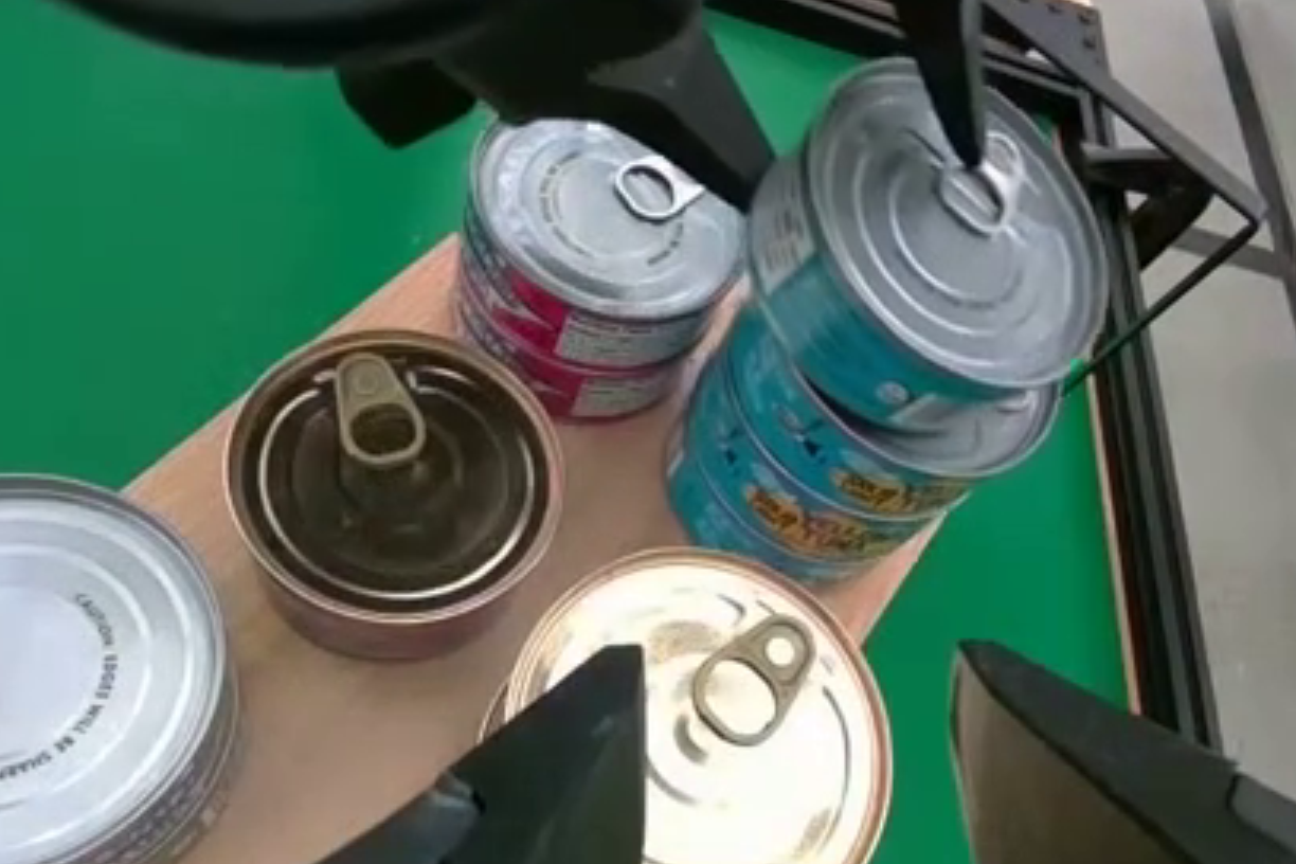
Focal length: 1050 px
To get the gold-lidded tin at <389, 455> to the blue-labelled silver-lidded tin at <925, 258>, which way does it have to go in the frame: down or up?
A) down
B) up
B
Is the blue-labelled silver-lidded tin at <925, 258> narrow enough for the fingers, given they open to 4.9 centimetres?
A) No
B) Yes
A
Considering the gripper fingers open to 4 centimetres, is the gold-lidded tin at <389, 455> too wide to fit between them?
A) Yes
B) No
A
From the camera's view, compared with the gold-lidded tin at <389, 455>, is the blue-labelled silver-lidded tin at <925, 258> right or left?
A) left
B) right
B
